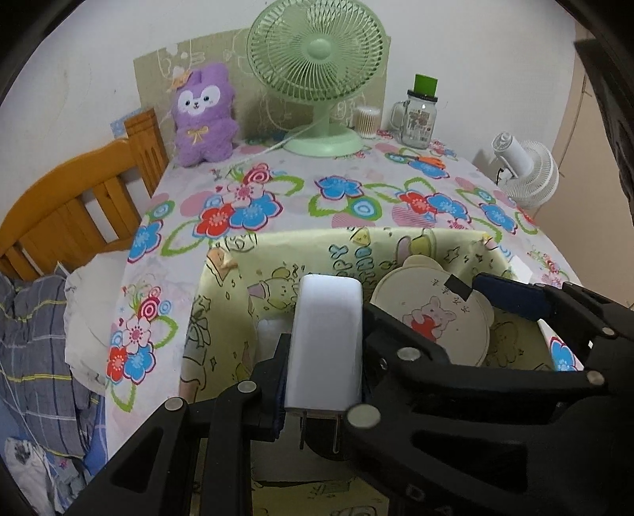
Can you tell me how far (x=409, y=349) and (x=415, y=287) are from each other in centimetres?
6.6

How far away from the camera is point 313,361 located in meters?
0.081

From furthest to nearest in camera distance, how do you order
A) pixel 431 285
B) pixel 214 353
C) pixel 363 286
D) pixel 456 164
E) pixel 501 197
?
pixel 456 164 → pixel 501 197 → pixel 363 286 → pixel 431 285 → pixel 214 353

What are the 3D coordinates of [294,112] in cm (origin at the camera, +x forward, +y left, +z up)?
(47.9, 5.9, 38.9)

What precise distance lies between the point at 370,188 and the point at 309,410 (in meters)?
0.342

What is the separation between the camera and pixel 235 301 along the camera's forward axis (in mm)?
148

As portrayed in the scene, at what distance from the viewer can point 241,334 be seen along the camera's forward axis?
15.4 centimetres

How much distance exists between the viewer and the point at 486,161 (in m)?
0.724

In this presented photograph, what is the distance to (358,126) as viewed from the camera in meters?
0.492

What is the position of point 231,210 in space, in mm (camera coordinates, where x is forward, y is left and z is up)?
(311, 121, 92)

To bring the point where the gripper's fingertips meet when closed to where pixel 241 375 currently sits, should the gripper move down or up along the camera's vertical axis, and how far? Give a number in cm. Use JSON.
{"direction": "down", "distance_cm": 2.5}

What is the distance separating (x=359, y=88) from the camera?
30.9cm

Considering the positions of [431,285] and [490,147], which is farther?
[490,147]

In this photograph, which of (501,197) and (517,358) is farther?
(501,197)

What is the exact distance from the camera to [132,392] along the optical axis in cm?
15.5

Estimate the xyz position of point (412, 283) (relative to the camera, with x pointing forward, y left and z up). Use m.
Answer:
(0.129, -0.052, -0.003)

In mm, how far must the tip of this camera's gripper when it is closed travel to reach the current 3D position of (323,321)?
44

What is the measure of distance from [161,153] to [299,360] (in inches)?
22.57

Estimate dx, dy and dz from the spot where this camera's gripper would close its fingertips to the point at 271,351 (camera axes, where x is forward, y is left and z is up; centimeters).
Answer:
(5.5, 3.8, -2.4)

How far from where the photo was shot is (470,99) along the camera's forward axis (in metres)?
0.509

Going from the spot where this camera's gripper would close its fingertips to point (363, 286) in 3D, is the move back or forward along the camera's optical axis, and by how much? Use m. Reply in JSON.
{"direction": "forward", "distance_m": 0.041}

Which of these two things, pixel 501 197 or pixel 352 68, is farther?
pixel 501 197

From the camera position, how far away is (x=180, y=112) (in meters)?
0.334

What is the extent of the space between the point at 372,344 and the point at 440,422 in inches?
1.62

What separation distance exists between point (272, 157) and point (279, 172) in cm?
7.2

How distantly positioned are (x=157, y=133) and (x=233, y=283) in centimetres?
50.1

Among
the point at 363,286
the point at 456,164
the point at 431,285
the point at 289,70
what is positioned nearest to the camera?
the point at 431,285
